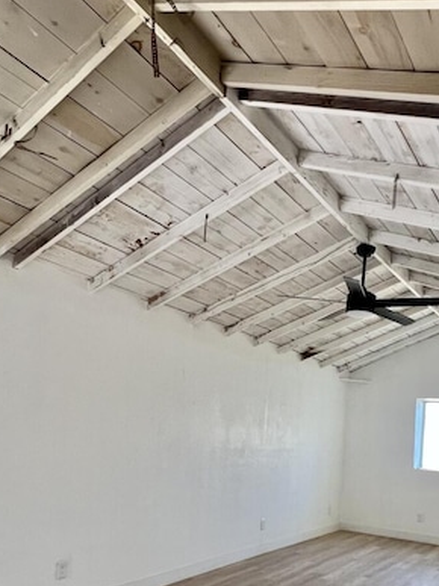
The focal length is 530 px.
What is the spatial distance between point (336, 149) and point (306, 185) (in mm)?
286

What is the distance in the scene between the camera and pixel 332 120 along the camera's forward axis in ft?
8.77

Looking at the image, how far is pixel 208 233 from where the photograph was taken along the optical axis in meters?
3.75

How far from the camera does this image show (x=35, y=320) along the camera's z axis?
3.77 meters

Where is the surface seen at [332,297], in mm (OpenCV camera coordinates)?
(1127, 89, 5261)

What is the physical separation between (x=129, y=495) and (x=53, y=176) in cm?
249

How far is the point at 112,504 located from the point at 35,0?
3.24 meters

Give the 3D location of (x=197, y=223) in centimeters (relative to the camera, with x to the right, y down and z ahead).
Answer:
(-12, -38, 350)

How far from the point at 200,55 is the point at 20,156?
1.09 metres

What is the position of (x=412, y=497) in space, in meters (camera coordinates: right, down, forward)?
(2.76, 2.92, 6.91)

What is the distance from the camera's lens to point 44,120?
8.82ft

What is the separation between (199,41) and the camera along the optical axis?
2.34 meters

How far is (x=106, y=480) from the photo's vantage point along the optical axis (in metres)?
4.00

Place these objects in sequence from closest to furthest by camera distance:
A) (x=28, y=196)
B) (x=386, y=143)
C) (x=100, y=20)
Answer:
(x=100, y=20), (x=386, y=143), (x=28, y=196)

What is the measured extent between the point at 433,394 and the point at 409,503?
1.60 metres

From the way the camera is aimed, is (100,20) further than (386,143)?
No

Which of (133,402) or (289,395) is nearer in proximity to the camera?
(133,402)

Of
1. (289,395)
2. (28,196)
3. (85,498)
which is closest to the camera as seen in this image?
(28,196)

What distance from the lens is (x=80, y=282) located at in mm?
4111

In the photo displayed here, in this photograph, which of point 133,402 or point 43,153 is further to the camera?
point 133,402

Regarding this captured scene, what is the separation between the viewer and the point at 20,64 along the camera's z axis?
2387 mm

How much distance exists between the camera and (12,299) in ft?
12.0

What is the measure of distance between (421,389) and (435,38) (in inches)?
247
